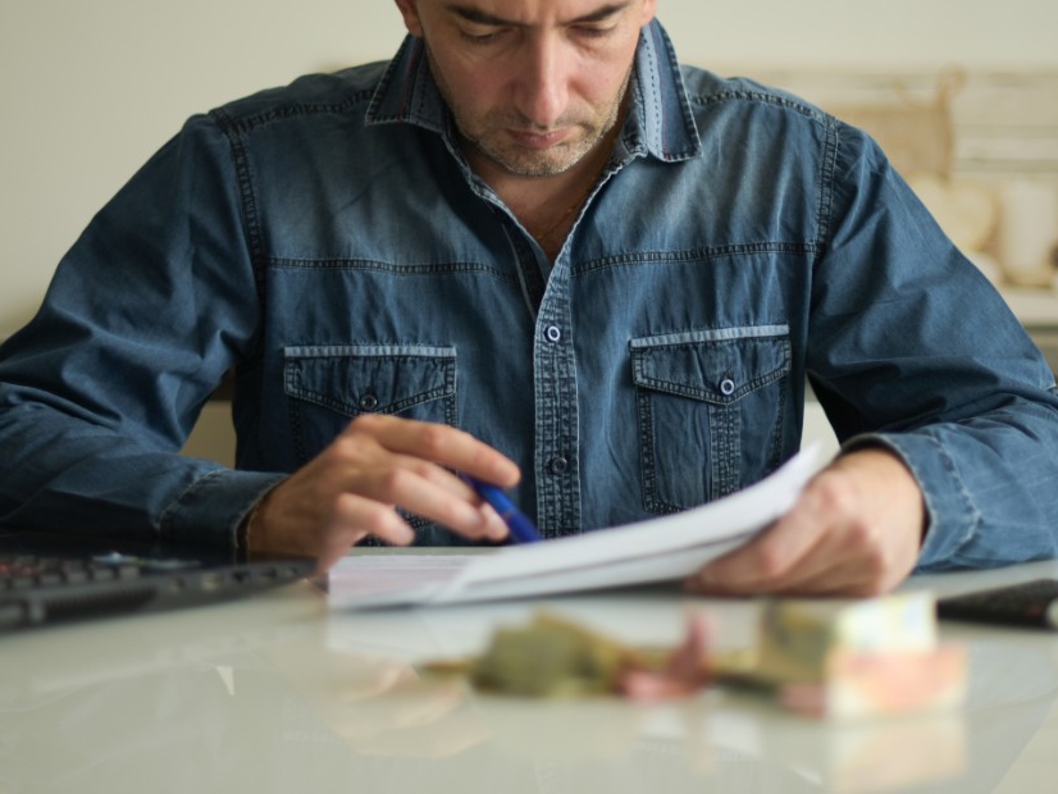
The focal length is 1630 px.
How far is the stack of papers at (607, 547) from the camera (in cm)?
95.4
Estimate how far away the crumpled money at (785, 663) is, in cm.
79.5
